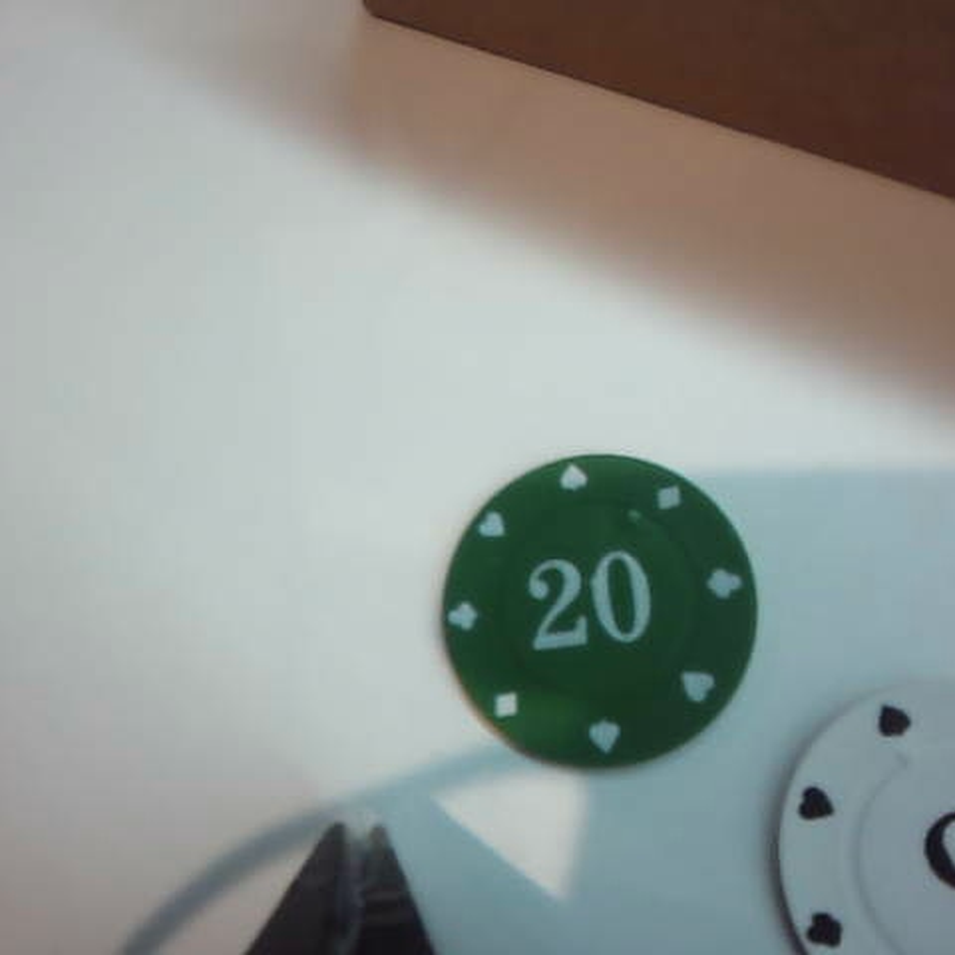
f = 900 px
teleop here, will the green chip fit between the pads at 26 mm open? (Y/N)
Answer:
N
Give me the depth of the green chip.
Answer:
112 mm from the camera.
I want to know how far the brown rectangular box is from the camera.
Answer:
Depth: 102 mm.
